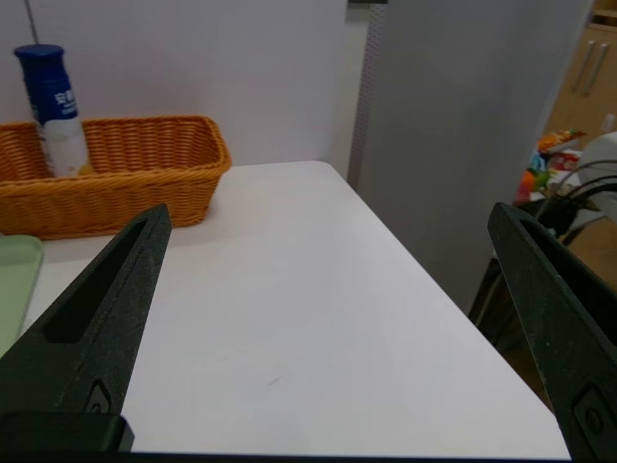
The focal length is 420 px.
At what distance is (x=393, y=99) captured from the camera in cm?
73.4

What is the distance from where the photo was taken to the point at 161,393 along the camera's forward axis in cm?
31.3

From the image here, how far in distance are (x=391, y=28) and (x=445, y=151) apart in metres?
0.27

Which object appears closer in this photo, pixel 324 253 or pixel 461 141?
pixel 324 253

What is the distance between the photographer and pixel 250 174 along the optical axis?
63.4cm

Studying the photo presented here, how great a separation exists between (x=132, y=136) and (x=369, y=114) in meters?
0.39

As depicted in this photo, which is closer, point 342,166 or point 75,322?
point 75,322

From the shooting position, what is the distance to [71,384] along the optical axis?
0.206 ft

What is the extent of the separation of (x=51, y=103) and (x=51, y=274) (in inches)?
7.44

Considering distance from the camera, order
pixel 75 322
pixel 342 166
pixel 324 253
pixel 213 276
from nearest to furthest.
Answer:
pixel 75 322 < pixel 213 276 < pixel 324 253 < pixel 342 166

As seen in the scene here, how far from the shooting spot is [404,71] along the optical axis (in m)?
0.71

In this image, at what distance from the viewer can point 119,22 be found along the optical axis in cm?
49.9

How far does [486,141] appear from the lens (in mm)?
835

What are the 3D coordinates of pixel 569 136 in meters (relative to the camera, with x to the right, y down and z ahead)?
(0.858, -0.315, 1.404)

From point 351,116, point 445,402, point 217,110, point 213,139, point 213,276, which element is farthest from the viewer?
point 351,116

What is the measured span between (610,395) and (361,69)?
66.1 centimetres

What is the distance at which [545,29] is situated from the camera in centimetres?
74.2

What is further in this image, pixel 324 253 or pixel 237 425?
pixel 324 253

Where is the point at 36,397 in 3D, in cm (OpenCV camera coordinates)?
(-4.0, 2.5, 6.0)

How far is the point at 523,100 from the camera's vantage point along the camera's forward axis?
80.7 centimetres

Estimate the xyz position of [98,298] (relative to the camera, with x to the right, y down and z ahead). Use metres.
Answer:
(-0.043, 0.014, 0.084)

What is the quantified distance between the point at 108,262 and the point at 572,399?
99mm

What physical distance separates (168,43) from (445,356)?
1.611 ft
